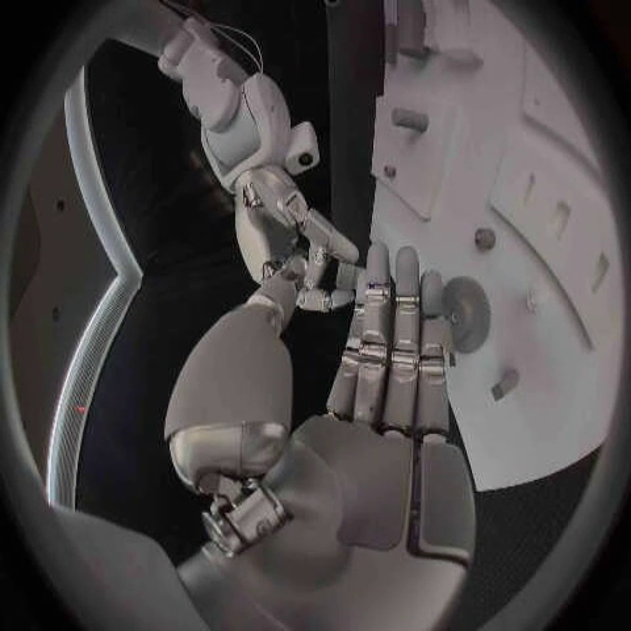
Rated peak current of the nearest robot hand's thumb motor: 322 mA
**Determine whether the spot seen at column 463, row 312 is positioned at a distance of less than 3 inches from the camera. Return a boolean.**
false

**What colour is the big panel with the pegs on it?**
The panel is white or light grey.

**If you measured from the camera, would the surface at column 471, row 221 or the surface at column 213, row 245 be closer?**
The surface at column 471, row 221 is nearer the lens.

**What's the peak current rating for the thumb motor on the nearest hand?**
322 mA

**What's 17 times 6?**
17 times 6 is 102.

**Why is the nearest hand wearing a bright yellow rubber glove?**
It isn't wearing a yellow glove; it's a bare grey robot hand with metal joints.

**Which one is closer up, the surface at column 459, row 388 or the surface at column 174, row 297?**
The closer one is the surface at column 459, row 388.

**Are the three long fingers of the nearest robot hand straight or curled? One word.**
Straight

